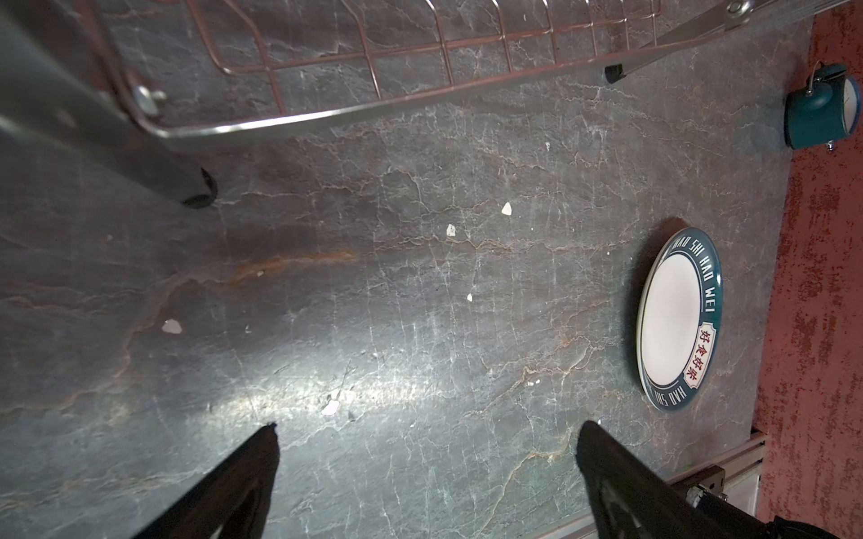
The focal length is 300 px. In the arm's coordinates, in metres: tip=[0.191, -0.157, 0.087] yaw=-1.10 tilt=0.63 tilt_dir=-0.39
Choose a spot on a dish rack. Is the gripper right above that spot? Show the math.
Dish rack: pixel (91, 105)
Going straight down, the gripper lands at: (352, 359)
Error right in the picture ≈ -0.066 m
Error up in the picture ≈ 0.078 m
Picture right, in the arm's axes = (cos(yaw), sin(yaw)) = (cos(-1.10), sin(-1.10)) = (0.454, -0.891)
Picture up, in the arm's axes = (-sin(yaw), cos(yaw)) = (0.891, 0.454)
Move = error right * picture right + error up * picture up = -0.066 * (0.454, -0.891) + 0.078 * (0.891, 0.454) = (0.040, 0.094) m
Goal = tip + move = (0.191, -0.157) + (0.040, 0.094) = (0.231, -0.063) m
Distance to move = sqrt(0.040^2 + 0.094^2) = 0.102 m
Lined up (within 0.02 m)? 0.102 >= 0.02, so no
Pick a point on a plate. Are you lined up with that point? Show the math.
Plate: pixel (681, 296)
Going straight down, the gripper lands at: (352, 359)
Error right in the picture ≈ 0.362 m
Error up in the picture ≈ 0.003 m
Picture right, in the arm's axes = (cos(yaw), sin(yaw)) = (cos(-1.10), sin(-1.10)) = (0.454, -0.891)
Picture up, in the arm's axes = (-sin(yaw), cos(yaw)) = (0.891, 0.454)
Move = error right * picture right + error up * picture up = 0.362 * (0.454, -0.891) + 0.003 * (0.891, 0.454) = (0.167, -0.321) m
Goal = tip + move = (0.191, -0.157) + (0.167, -0.321) = (0.358, -0.478) m
Distance to move = sqrt(0.167^2 + (-0.321)^2) = 0.362 m
Lined up (within 0.02 m)? 0.362 >= 0.02, so no
